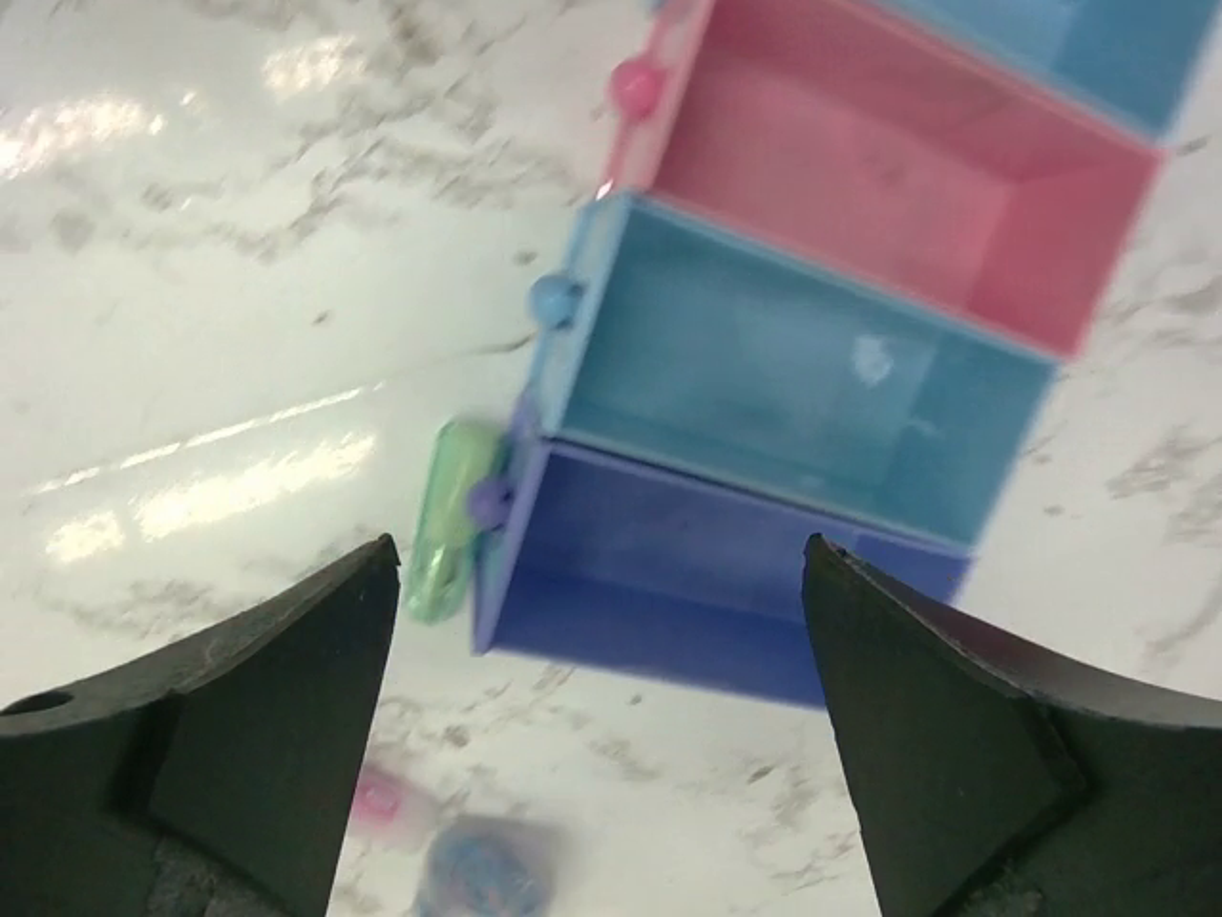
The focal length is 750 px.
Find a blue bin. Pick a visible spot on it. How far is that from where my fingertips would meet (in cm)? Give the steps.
Where the fingertips would meet: at (597, 564), depth ≈ 14.9 cm
Blue bin: at (707, 354), depth ≈ 30.6 cm
Ahead = object depth − fingertip depth = 30.6 − 14.9 = 15.7 cm
Right of the fingertips ≈ 4.3 cm
Down from the fingertips ≈ -6.4 cm
Distance = √(ahead² + right² + down²) = √(15.7² + 4.3² + (-6.4)²) = 17.5 cm
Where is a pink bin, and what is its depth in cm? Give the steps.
Position in the image: (821, 128)
Edge pixels: (631, 60), (1124, 235)
Size in pixels = √((1124 − 631)² + (235 − 60)²) = 523 px
Actual size ≈ 18.4 cm
Distance from the camera = focal length × actual size ÷ size in pixels = 750 × 18.4 ÷ 523 = 26.4 cm
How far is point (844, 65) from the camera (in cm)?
26.5
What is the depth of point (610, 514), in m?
0.317
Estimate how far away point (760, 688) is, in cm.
27.4
